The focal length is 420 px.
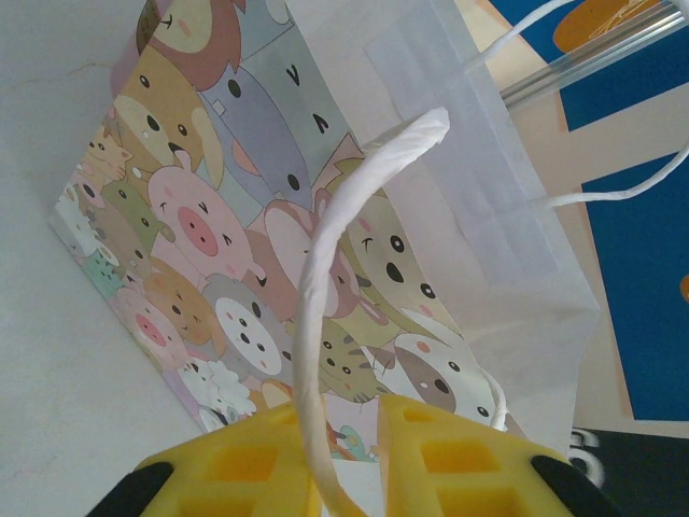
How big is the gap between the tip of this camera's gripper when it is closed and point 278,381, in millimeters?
134

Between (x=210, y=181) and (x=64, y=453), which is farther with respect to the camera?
(x=64, y=453)

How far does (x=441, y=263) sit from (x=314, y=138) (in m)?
0.148

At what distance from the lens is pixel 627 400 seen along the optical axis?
0.686m

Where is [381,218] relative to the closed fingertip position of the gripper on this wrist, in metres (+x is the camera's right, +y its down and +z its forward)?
(0.009, -0.046, 0.028)

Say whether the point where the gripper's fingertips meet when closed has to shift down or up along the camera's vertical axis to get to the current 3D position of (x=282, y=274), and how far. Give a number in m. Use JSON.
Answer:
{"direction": "up", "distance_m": 0.029}

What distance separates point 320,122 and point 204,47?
0.133ft

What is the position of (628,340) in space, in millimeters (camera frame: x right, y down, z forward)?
(472, 138, 699)

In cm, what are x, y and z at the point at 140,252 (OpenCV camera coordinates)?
(-11.1, -0.3, 22.9)

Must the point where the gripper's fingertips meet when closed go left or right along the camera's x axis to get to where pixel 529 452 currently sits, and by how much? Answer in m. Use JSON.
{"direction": "right", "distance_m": 0.027}

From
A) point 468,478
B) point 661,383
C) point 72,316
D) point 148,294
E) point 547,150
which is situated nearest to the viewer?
point 468,478

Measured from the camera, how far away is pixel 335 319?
0.161 meters

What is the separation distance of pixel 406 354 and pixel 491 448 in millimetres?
82

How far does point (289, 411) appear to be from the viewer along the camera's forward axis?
0.082m

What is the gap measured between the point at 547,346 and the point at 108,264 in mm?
267

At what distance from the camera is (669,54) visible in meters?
0.719

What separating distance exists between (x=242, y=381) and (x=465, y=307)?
139 millimetres

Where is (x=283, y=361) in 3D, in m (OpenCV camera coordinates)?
(-0.030, 0.050, 0.205)

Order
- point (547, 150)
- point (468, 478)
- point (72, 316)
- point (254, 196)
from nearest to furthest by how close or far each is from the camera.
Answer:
point (468, 478), point (254, 196), point (72, 316), point (547, 150)

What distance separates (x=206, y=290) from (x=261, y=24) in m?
0.138

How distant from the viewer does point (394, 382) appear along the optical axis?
164 millimetres

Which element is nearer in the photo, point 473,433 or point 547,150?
point 473,433

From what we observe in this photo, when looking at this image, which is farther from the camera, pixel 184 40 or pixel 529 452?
pixel 184 40

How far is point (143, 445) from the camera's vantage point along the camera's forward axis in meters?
0.300

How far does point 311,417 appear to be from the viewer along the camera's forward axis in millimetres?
75

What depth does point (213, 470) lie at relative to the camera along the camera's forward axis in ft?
0.214

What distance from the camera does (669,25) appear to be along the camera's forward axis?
0.712m
